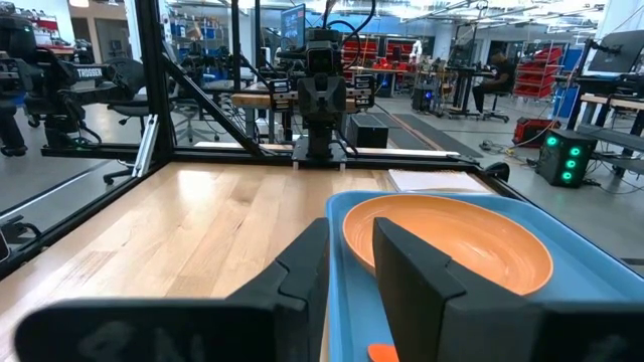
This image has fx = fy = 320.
In this image, is the plate at x=486, y=241 less than 82 centimetres from the tips of the fingers? (Y/N) Y
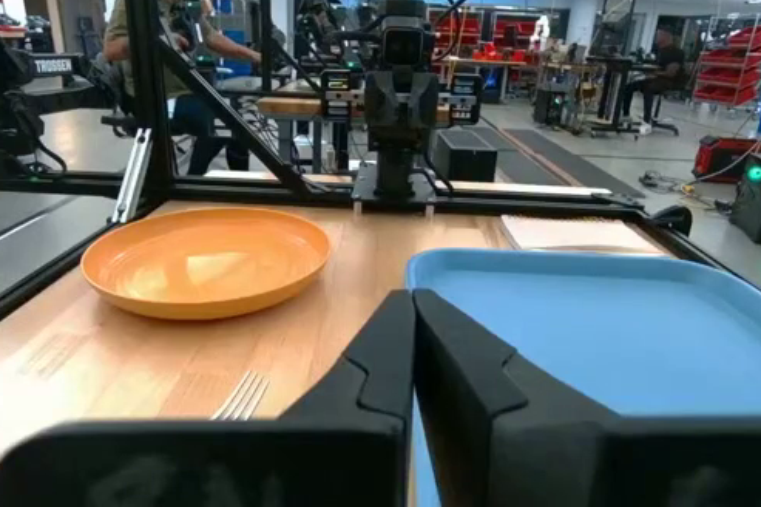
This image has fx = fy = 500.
In this image, is the fork less than 40 centimetres from the tips of the fingers? (Y/N) Y
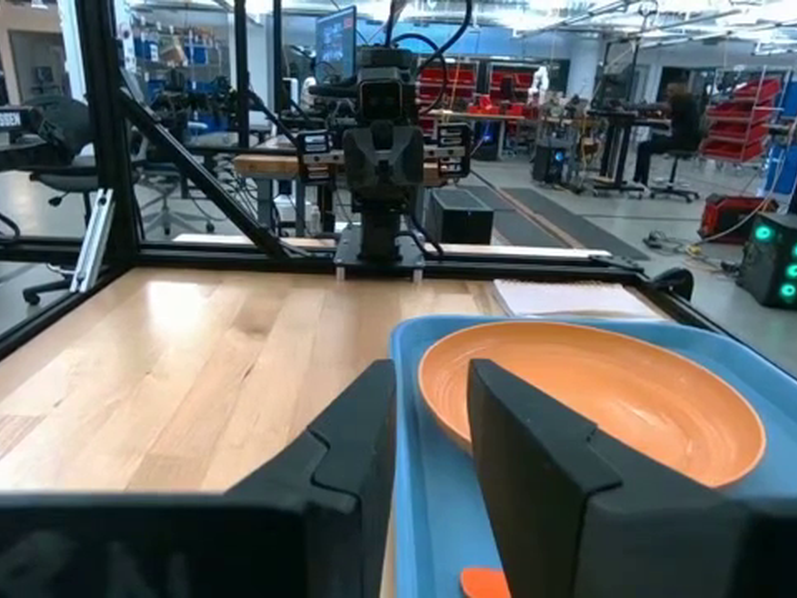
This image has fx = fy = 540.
In this image, is the plate at x=655, y=399 less than 23 centimetres from the tips of the fingers? (Y/N) N
